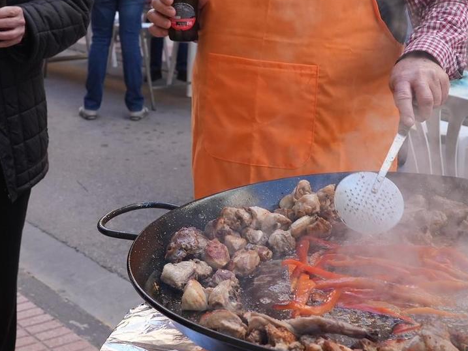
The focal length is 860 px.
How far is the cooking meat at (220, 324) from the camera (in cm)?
156.4
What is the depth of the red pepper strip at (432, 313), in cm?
169.0
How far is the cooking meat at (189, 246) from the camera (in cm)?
189.2
